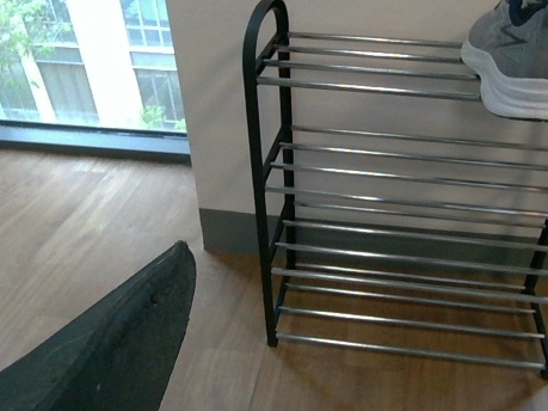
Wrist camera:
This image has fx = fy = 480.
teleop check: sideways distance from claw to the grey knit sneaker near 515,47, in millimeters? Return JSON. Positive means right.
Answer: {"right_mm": 159}
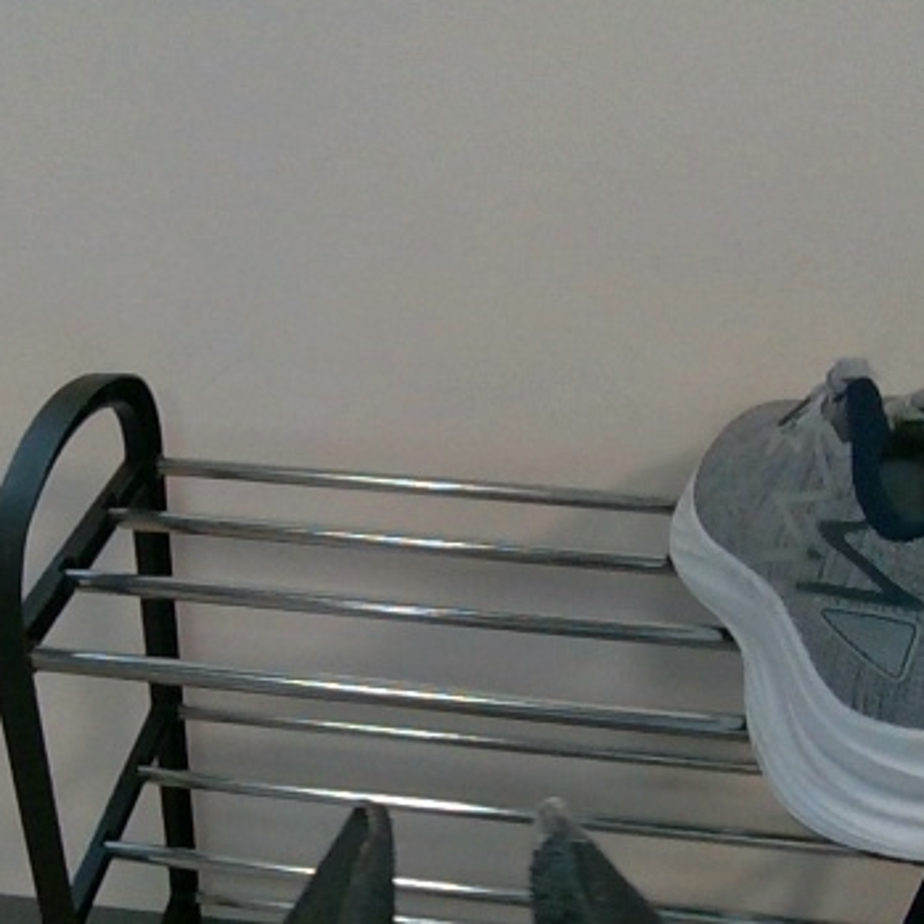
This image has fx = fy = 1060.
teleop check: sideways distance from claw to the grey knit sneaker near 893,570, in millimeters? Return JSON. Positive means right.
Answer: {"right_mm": 138}
